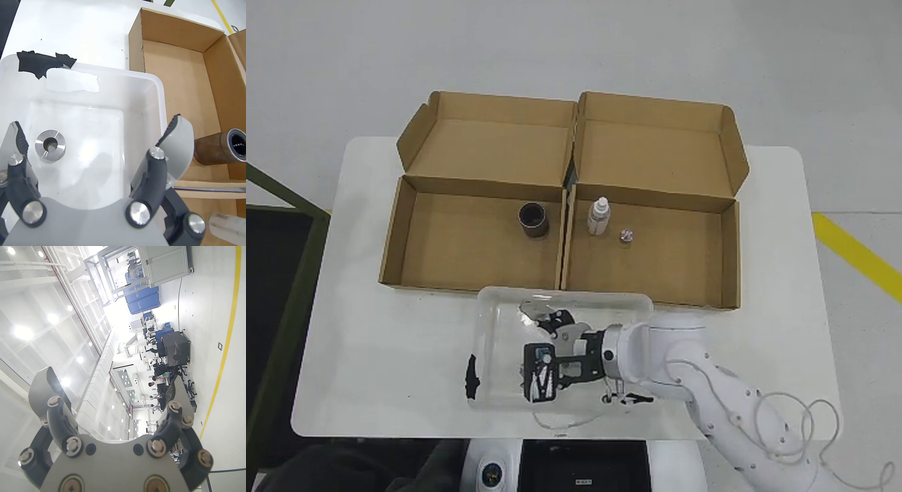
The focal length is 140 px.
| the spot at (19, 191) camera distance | 64 millimetres |
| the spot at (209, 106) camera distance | 346 millimetres |
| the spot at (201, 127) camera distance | 321 millimetres |
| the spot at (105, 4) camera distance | 346 millimetres |
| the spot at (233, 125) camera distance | 314 millimetres |
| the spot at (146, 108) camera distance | 209 millimetres |
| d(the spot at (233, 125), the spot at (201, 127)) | 60 millimetres |
